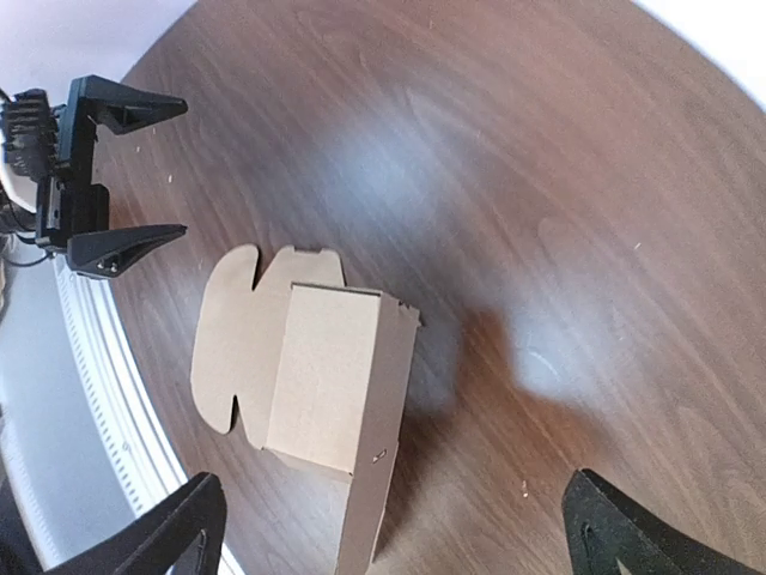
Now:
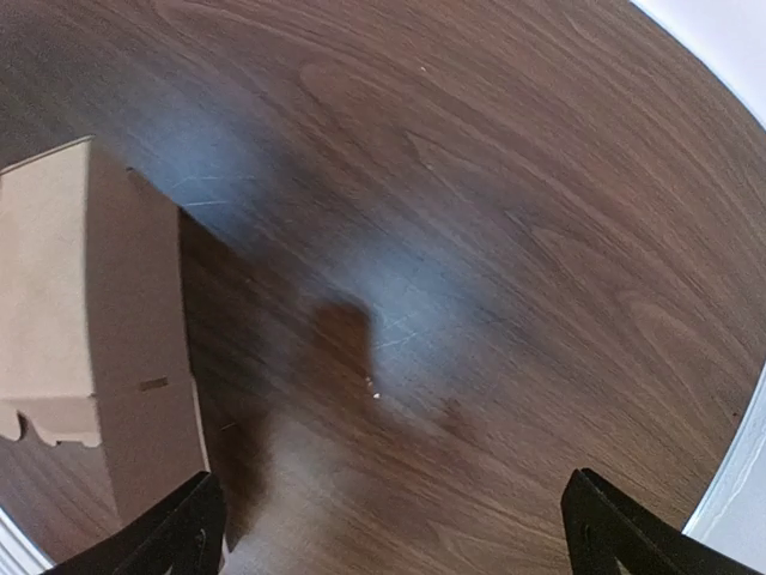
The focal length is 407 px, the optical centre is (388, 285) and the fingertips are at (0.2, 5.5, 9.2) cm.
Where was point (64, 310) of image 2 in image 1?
[347, 415]
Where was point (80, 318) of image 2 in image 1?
[357, 424]
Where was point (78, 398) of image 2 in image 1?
[341, 471]
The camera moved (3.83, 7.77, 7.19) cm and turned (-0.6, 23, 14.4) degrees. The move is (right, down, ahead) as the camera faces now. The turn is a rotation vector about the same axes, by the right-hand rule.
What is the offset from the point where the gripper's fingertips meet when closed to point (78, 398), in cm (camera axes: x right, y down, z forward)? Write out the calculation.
Same point in image 1: (341, 471)
Lens distortion: too large to triangulate
Estimated depth ≈ 12.0 cm
Right of the camera ≈ -11.9 cm
Down from the camera ≈ 4.3 cm
From the fingertips = (right, down, depth) - fingertips = (-11.9, 4.3, 12.0) - (0.2, 5.5, 9.2) = (-12.1, -1.2, 2.8) cm
Between the fingers? no
